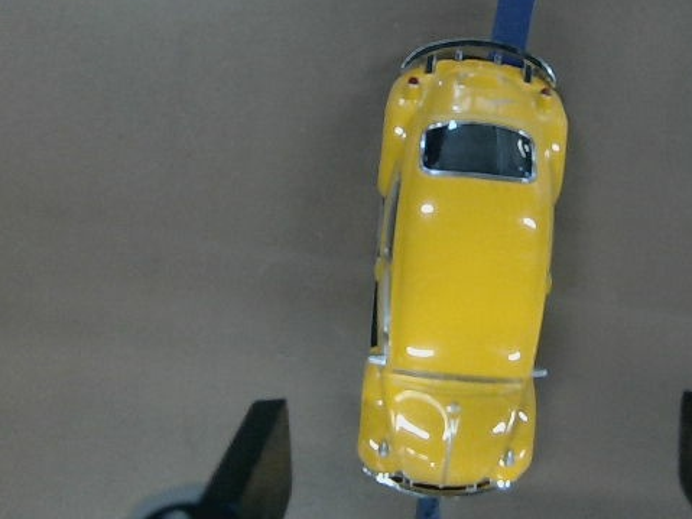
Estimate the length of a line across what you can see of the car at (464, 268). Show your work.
Actual size: about 4.3 cm
Edge pixels: (376, 258), (549, 278)
Apparent size = sqrt((549 - 376)^2 + (278 - 258)^2) = 174 px
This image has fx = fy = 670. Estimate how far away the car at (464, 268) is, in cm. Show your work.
Distance from the camera = focal length * actual size / apparent size = 670 * 4.3 / 174 = 16.6 cm
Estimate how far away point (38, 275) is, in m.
0.20
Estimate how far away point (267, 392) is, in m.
0.20
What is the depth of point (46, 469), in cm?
20.1
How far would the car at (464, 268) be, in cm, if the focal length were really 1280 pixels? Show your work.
Distance from the camera = focal length * actual size / apparent size = 1280 * 4.3 / 174 = 31.6 cm
